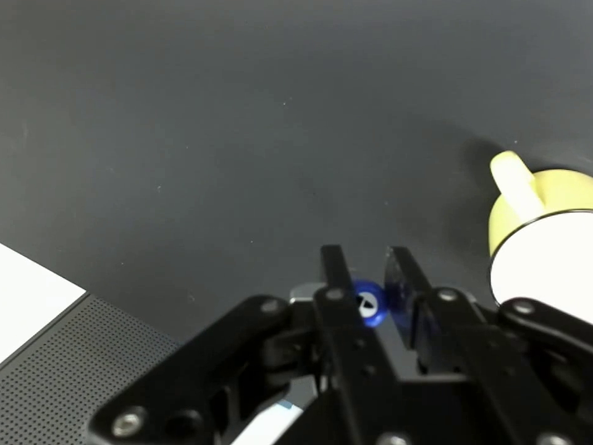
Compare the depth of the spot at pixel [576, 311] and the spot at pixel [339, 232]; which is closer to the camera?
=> spot at pixel [576, 311]
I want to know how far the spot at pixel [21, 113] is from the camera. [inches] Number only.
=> 18.8
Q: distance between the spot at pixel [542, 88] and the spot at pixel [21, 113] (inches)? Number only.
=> 19.3
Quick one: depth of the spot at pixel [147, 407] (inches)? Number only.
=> 3.3
